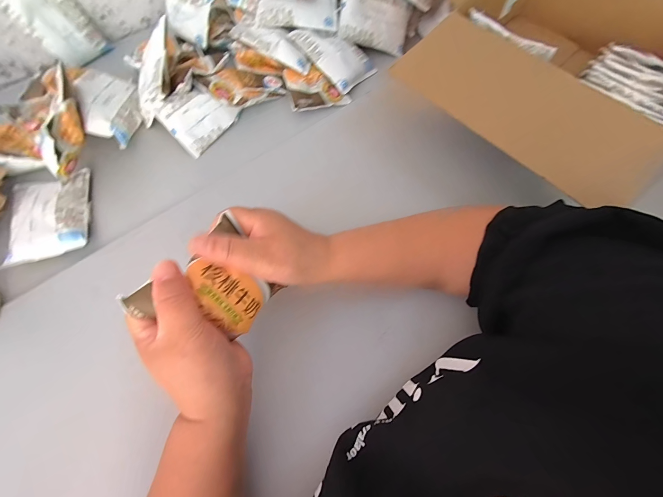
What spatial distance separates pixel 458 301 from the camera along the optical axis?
320 mm

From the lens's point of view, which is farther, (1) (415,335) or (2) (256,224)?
(1) (415,335)

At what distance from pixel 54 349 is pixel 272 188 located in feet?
1.194

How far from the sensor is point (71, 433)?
365 mm

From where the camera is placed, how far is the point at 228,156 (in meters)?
0.461

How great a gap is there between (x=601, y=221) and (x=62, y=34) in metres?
0.779

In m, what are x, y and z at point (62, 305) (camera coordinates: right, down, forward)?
(-0.365, 0.077, 0.393)

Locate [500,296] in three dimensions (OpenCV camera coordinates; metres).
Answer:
(0.151, 0.043, 0.259)

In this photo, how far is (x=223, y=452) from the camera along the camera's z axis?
0.718 ft

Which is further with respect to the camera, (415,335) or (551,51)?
(551,51)

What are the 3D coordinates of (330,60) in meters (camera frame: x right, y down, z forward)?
(-0.002, -0.304, 0.468)

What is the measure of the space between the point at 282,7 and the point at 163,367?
535 mm

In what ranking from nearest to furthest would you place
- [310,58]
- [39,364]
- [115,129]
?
1. [39,364]
2. [115,129]
3. [310,58]

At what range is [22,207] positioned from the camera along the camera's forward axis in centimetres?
38.2

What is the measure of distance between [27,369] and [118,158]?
0.301 meters

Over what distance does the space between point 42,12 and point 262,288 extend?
602 millimetres

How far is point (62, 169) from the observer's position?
38.4 centimetres

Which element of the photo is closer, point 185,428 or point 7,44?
point 185,428

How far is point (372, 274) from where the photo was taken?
295 mm

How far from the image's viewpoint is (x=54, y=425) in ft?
1.178

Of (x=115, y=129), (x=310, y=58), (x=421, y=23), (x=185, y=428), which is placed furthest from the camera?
(x=421, y=23)

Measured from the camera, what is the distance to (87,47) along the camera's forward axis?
0.504 m

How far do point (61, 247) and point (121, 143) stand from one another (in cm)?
16.7
